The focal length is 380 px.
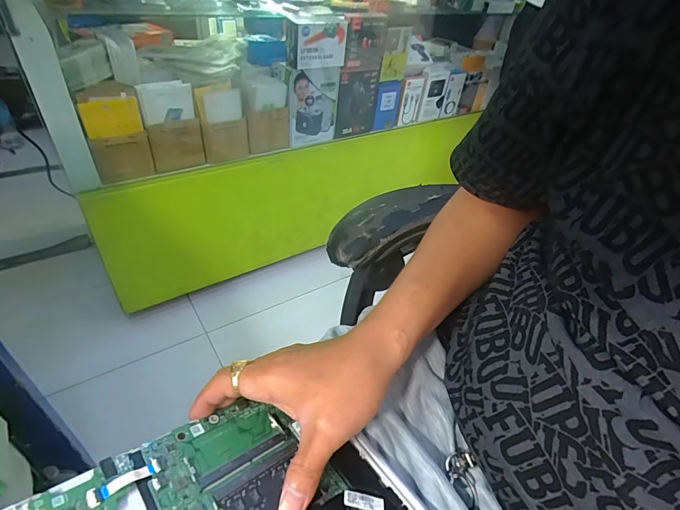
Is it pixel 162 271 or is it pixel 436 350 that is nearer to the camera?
pixel 436 350

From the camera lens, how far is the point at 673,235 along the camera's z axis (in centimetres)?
19.3

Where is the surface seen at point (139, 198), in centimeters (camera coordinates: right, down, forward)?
(-48.5, -13.7, 92.0)

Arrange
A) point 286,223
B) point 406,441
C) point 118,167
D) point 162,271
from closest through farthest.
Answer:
point 406,441 → point 118,167 → point 162,271 → point 286,223

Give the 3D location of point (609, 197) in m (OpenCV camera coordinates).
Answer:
(0.153, -0.033, 0.215)

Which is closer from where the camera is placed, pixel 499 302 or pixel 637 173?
pixel 637 173

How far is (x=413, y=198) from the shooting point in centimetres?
46.4

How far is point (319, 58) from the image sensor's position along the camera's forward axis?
3.307 feet

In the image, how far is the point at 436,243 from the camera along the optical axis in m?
0.358

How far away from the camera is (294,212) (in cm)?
124.5

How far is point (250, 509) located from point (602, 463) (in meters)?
0.216

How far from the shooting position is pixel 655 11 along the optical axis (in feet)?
0.580

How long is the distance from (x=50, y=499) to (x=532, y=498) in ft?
0.984

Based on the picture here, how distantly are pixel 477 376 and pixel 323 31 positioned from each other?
959mm

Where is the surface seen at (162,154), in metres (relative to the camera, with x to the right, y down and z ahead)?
(-0.420, -0.239, 0.898)

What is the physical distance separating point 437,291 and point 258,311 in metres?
0.962

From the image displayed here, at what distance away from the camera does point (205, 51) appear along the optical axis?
3.014 feet

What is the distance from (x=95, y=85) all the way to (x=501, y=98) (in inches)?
30.67

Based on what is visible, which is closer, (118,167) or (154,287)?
(118,167)

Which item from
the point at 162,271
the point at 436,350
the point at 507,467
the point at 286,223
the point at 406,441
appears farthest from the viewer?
the point at 286,223

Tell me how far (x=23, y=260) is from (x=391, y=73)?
1.382m

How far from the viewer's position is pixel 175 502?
24.1 centimetres

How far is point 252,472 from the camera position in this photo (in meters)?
0.268
